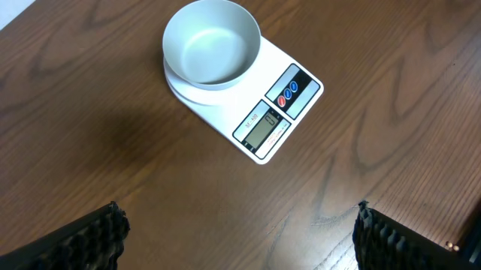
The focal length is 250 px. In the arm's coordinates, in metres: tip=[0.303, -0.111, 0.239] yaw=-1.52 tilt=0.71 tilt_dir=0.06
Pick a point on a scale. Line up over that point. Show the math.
Scale: at (254, 111)
Where the gripper would land: (242, 204)
Error right in the image: about 0.016 m
Error up in the image: about 0.126 m
Image right, in the arm's axes = (cos(yaw), sin(yaw)) = (cos(-1.52), sin(-1.52)) = (0.051, -0.999)
Image up, in the arm's axes = (-sin(yaw), cos(yaw)) = (0.999, 0.051)
Move = error right * image right + error up * image up = 0.016 * (0.051, -0.999) + 0.126 * (0.999, 0.051) = (0.127, -0.010) m
New position = tip + move = (0.303, -0.111) + (0.127, -0.010) = (0.430, -0.121) m
Length of the move = sqrt(0.127^2 + (-0.010)^2) = 0.127 m
Lined up already (within 0.02 m)? 0.127 >= 0.02, so no
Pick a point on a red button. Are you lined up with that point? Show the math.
Red button: at (281, 100)
Where the gripper would land: (242, 204)
Error right in the image: about 0.054 m
Error up in the image: about 0.144 m
Image right, in the arm's axes = (cos(yaw), sin(yaw)) = (cos(-1.52), sin(-1.52)) = (0.051, -0.999)
Image up, in the arm's axes = (-sin(yaw), cos(yaw)) = (0.999, 0.051)
Move = error right * image right + error up * image up = 0.054 * (0.051, -0.999) + 0.144 * (0.999, 0.051) = (0.147, -0.047) m
New position = tip + move = (0.303, -0.111) + (0.147, -0.047) = (0.450, -0.158) m
Length of the move = sqrt(0.147^2 + (-0.047)^2) = 0.154 m
Lined up (within 0.02 m)? 0.154 >= 0.02, so no
